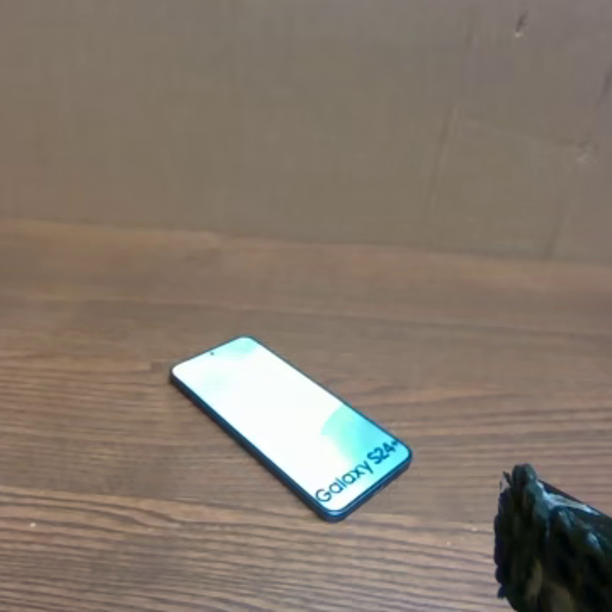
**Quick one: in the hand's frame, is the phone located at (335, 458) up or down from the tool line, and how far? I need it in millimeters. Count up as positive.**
-150

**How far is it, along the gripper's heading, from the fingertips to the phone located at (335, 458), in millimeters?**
181

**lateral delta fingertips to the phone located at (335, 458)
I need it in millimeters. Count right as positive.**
54

